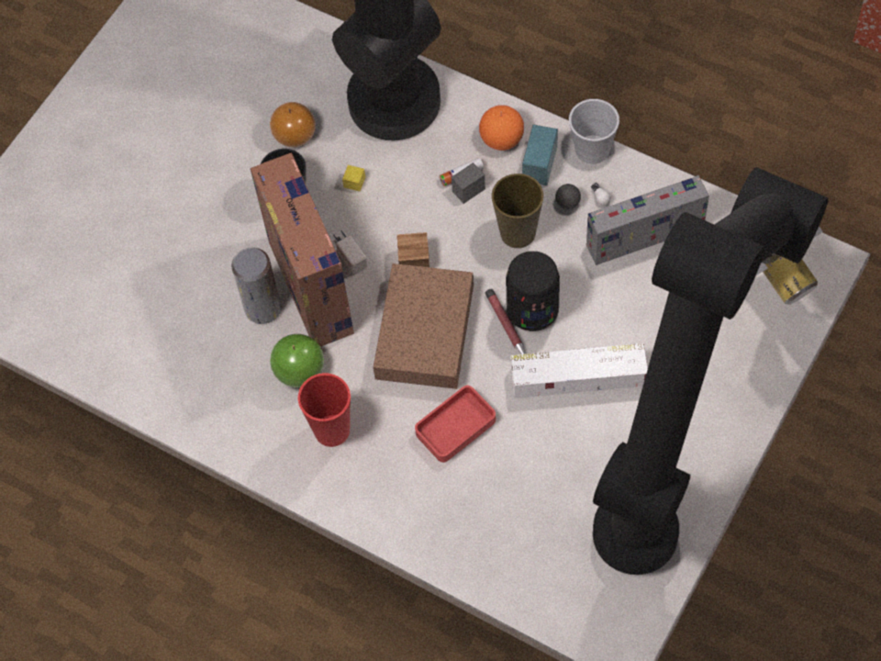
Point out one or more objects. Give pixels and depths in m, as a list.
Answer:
- box (642, 219): 2.526 m

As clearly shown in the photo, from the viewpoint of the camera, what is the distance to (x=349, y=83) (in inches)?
107.02

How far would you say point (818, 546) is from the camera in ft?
10.918

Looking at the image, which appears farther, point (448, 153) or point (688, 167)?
point (688, 167)

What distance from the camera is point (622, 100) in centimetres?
379.7

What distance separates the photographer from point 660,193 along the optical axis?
2540 millimetres

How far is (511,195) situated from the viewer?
2584 mm

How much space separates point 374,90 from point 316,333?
0.387 meters

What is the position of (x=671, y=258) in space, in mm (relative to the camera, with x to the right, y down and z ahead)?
(245, -76, 1929)

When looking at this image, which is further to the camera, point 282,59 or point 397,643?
point 397,643

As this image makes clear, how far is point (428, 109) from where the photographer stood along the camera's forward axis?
2687mm

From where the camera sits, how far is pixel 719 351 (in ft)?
8.277

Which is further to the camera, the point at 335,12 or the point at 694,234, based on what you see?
the point at 335,12

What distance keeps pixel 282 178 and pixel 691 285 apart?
0.719 metres

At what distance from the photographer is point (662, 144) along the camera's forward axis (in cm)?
374.3

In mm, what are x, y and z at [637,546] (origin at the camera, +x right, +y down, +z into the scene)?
(254, 279, 2347)

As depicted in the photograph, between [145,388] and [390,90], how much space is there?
55.6 cm

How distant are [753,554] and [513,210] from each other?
1.031 metres
